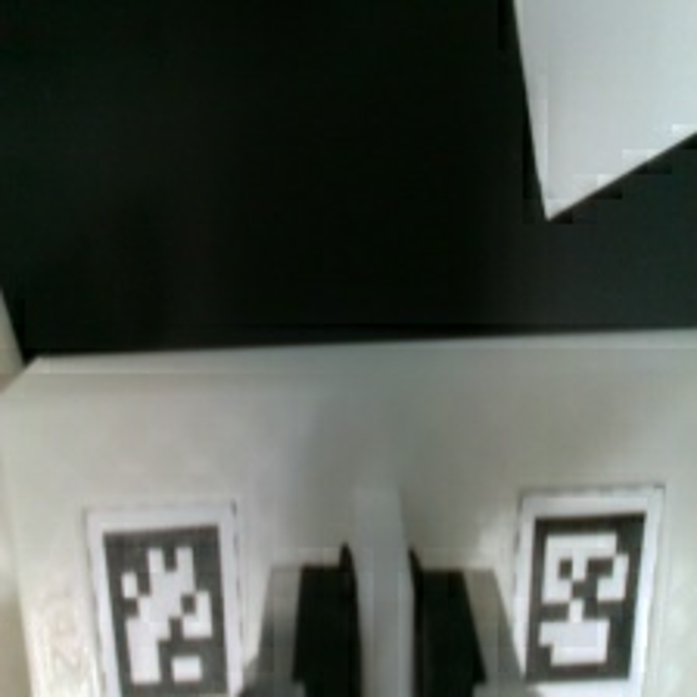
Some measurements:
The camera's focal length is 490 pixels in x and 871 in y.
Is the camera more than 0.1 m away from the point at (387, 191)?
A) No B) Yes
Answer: B)
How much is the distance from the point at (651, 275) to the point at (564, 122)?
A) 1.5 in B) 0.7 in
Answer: A)
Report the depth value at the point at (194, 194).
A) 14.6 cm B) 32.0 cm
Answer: A)
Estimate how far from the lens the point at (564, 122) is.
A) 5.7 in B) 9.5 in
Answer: A)
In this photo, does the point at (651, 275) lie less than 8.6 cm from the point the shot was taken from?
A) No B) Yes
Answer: A)
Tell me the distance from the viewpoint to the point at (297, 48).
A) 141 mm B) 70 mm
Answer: A)
